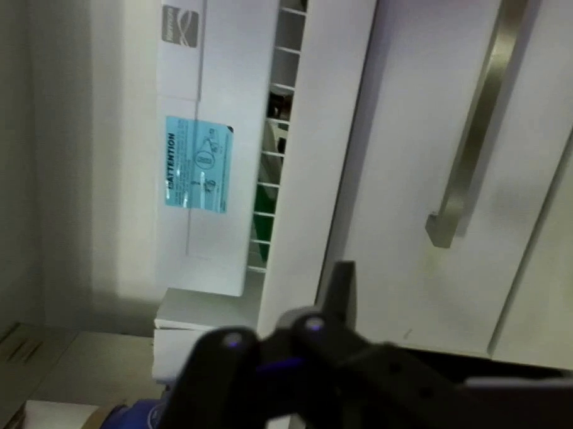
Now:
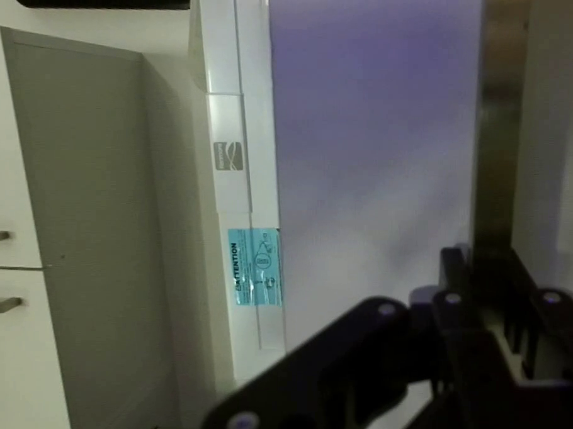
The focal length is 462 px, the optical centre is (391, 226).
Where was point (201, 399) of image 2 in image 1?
[69, 298]
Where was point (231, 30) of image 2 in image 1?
out of view
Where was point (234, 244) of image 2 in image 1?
[172, 135]
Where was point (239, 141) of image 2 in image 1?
[197, 11]
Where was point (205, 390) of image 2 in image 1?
[79, 288]
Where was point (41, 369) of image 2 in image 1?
out of view
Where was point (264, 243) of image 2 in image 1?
[209, 140]
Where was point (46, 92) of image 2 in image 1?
out of view
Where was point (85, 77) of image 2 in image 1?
out of view
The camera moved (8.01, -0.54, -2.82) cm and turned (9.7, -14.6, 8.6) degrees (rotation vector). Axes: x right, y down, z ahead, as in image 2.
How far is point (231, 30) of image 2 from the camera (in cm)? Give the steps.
Same point in image 1: out of view, so can't triangulate
Estimated depth ~ 46.1 cm
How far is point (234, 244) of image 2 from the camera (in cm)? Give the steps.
Same point in image 1: (172, 135)
Lens distortion: small
With the camera's turn undone = (172, 135) rotated by (-9.7, 14.6, -8.6) degrees = (301, 241)
Disparity in x = 301 - 234 = 67 px
Pixels from centre = 301 - 391 = -90 px
Depth = (focal length * move right - pixels from centre * move ahead) / disparity = (462 * 8.01 - (-90) * (-2.82)) / 67 = (3700.62 - 253.8) / 67 = 3446.82 / 67 = 51.4 cm
